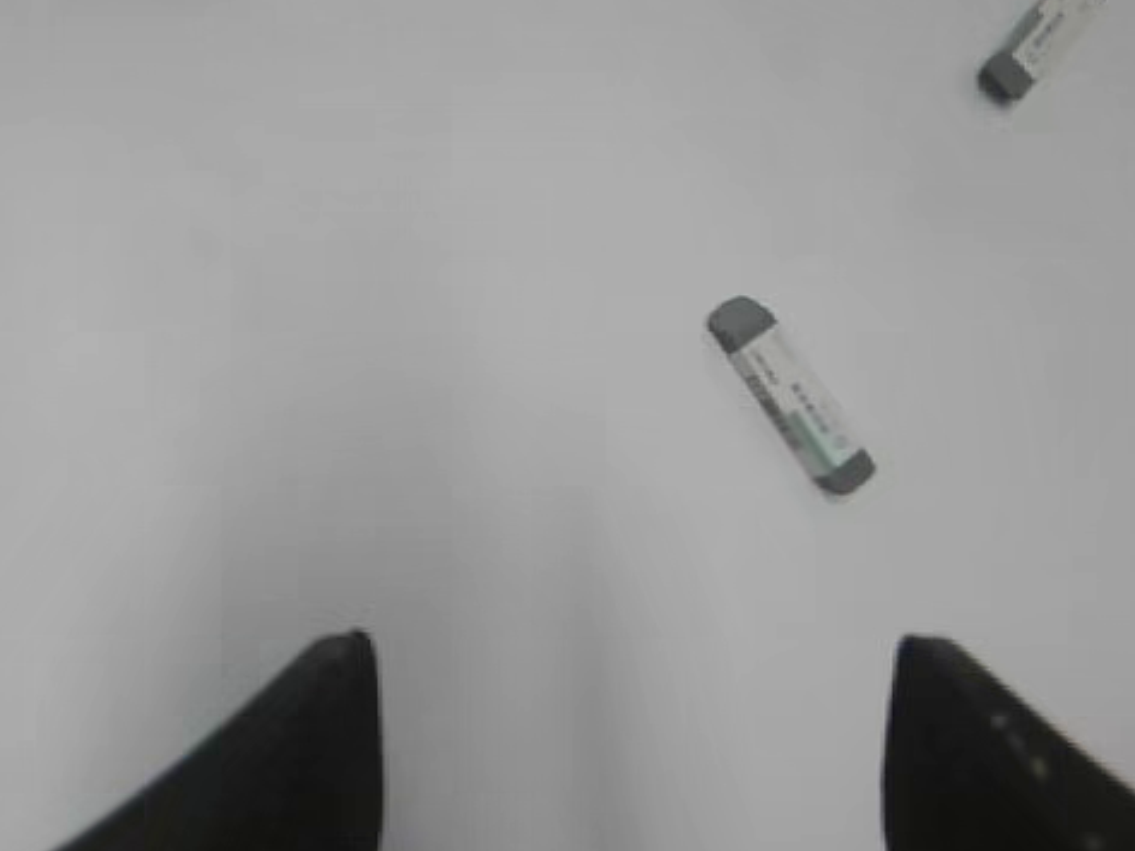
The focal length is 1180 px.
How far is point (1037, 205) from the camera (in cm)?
38.8
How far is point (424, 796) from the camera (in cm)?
29.9
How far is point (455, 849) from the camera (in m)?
0.30
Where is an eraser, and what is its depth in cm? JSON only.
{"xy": [794, 400], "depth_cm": 34.0}
